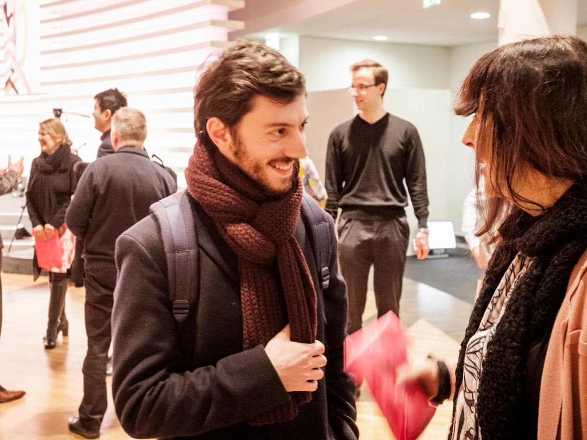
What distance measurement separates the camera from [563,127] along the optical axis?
118 centimetres

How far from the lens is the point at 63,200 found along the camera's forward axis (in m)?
5.39

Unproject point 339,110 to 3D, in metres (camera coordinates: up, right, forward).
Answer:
(1.37, 0.57, 8.58)

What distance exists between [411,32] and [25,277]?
6.18 meters

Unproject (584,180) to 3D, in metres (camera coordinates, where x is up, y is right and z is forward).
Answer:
(0.07, 0.50, 1.20)

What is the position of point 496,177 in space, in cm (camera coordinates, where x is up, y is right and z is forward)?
(8, 37, 128)

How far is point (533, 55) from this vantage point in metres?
1.21

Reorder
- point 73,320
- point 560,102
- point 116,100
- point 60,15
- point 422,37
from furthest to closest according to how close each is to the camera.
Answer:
point 422,37 → point 60,15 → point 73,320 → point 116,100 → point 560,102

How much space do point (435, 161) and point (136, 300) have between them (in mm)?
8788

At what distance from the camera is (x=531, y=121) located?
1.19 metres

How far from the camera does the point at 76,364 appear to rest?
16.4 feet

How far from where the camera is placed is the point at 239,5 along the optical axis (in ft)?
21.1

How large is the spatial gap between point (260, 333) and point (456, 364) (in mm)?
481

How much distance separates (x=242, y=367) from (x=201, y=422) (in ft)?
0.43

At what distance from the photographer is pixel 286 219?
1452 mm

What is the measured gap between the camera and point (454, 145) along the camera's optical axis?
11.5 metres

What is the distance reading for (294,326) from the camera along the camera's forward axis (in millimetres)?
1425

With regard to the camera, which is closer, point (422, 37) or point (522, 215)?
point (522, 215)

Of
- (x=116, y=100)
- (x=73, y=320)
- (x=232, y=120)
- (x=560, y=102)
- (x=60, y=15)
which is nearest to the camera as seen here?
(x=560, y=102)

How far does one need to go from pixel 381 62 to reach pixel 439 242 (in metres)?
3.05

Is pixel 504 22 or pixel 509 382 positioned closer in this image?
pixel 509 382

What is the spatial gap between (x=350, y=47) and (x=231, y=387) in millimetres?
9552
